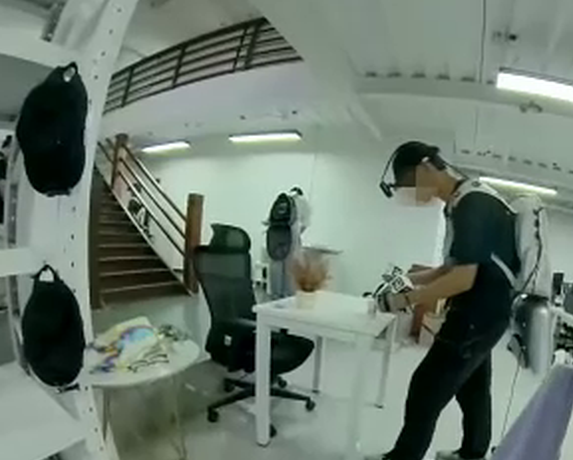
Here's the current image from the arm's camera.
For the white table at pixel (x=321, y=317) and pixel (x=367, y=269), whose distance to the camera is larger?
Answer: My answer is pixel (x=367, y=269).
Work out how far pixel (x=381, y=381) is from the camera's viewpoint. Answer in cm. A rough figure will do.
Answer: It's about 177 cm away.
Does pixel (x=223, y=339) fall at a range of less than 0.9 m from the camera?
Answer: No
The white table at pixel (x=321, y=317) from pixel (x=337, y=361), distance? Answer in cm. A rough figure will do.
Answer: Best guess: 157 cm.
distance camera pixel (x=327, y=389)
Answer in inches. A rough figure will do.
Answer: 80 in.
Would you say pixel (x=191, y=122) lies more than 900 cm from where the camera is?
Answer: No
